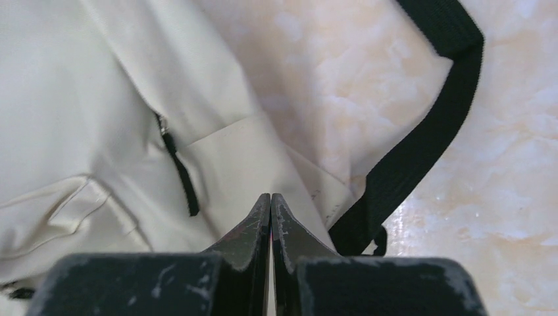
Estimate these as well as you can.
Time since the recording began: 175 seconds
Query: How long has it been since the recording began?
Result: 175 seconds
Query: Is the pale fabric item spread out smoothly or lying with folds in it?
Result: It is lying with folds in it.
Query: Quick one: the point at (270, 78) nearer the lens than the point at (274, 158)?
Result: No
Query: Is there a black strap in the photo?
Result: Yes
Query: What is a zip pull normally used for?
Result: Opening and closing a zip
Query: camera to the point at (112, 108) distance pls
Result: 19 cm
